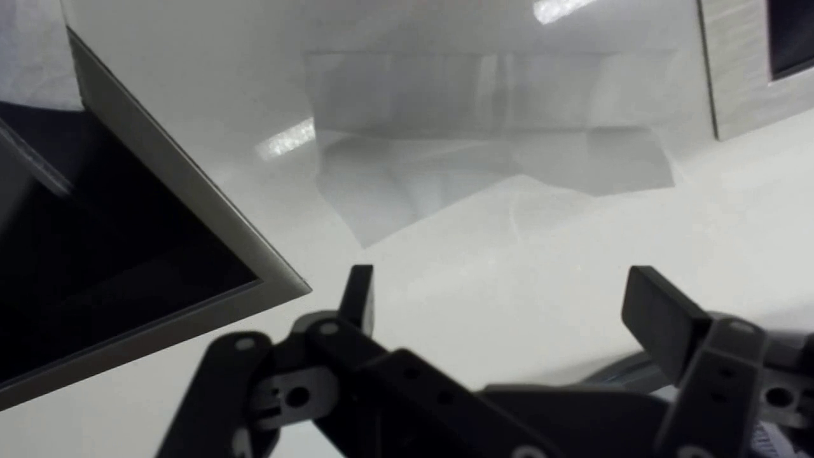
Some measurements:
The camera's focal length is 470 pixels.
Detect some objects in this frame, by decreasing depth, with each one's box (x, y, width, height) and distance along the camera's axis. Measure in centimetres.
- silver framed black panel: [0, 31, 311, 379], 22.4 cm
- silver framed black panel: [699, 0, 115, 140], 16.1 cm

